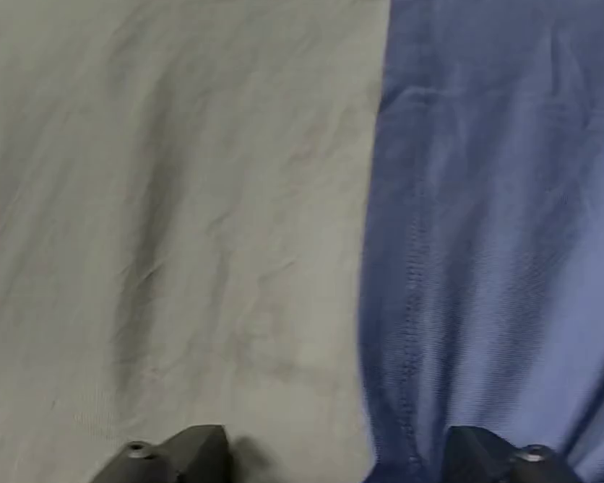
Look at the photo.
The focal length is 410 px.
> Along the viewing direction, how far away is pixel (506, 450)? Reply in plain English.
Measured from the camera, pixel (506, 450) is 90 mm away.
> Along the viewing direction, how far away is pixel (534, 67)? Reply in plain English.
Measured from the camera, pixel (534, 67) is 162 mm away.
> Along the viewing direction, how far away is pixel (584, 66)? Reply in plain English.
Measured from the camera, pixel (584, 66) is 161 mm away.
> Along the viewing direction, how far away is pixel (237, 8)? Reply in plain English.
Measured from the camera, pixel (237, 8) is 201 mm away.
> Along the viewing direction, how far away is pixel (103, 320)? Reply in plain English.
Measured from the camera, pixel (103, 320) is 131 mm away.
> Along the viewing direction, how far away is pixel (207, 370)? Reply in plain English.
Measured from the camera, pixel (207, 370) is 121 mm away.
